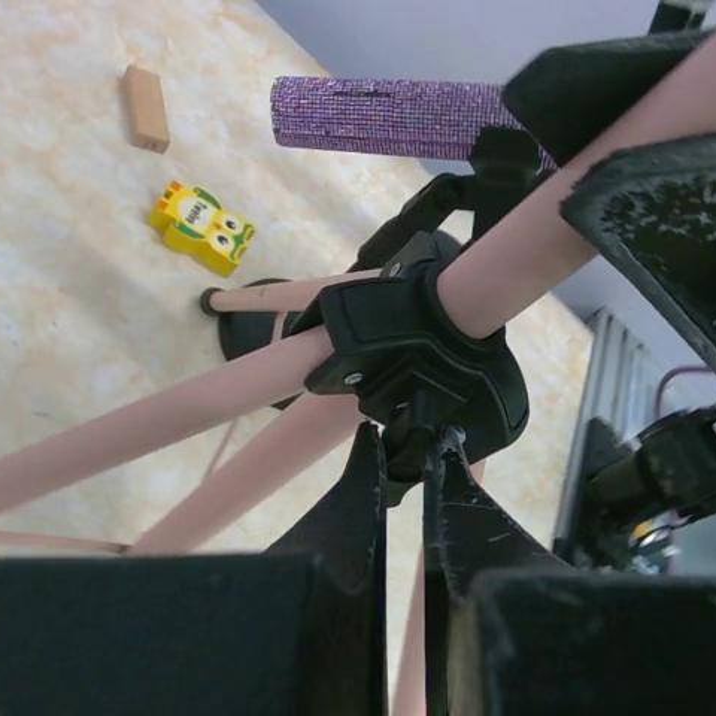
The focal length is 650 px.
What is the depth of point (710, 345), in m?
0.141
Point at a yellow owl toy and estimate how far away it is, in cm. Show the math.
Position in the image: (205, 231)
Endpoints: (157, 202), (245, 250)
Span in pixels = √((245 − 157)² + (250 − 202)²) = 100 px
Actual span ≈ 6.8 cm
Depth = focal length × actual span ÷ span in pixels = 650 × 6.8 ÷ 100 = 44.2 cm
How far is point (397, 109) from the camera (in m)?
0.331
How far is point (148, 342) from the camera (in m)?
0.413
